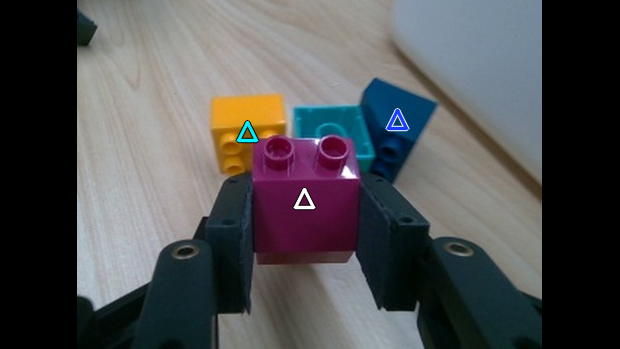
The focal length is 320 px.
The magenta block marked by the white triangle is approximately 0.029 metres in width.
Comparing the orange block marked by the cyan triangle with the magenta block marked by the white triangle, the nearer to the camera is the magenta block.
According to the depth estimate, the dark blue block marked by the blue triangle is 0.133 metres from the camera.
